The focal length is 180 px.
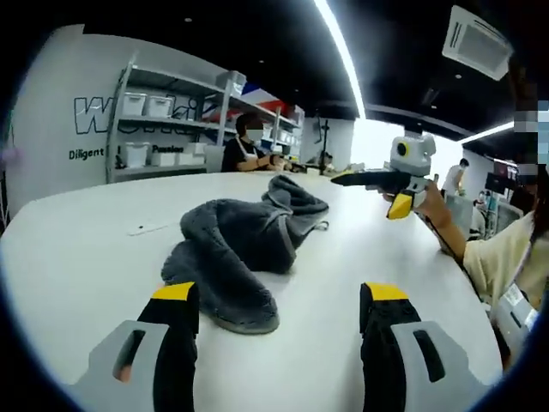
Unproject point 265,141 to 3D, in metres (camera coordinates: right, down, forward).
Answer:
(-0.254, -1.345, 3.633)

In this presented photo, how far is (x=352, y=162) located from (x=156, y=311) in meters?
6.120

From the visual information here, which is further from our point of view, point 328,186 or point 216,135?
point 216,135

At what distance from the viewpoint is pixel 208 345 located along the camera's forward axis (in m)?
0.104

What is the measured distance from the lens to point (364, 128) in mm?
5102

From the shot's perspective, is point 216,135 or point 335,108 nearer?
point 216,135

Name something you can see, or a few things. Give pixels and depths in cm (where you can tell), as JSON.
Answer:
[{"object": "person", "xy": [244, 146], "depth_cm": 154.7}, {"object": "white table", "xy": [77, 257]}, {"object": "grey towel", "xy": [232, 249]}]

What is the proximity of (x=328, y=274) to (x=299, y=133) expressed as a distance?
5.357 meters

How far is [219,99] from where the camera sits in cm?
253.1

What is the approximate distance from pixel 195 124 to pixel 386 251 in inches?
90.91

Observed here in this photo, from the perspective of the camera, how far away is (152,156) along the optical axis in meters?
1.886

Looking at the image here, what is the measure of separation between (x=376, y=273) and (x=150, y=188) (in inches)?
28.81

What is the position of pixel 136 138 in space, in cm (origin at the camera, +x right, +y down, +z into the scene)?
(-187.1, -89.0, 175.6)

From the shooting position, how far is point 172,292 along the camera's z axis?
0.273ft

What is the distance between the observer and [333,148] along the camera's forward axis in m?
5.745

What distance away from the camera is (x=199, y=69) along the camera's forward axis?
2.209m

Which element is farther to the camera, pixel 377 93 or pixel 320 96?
pixel 320 96

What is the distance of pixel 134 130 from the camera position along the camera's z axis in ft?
5.512
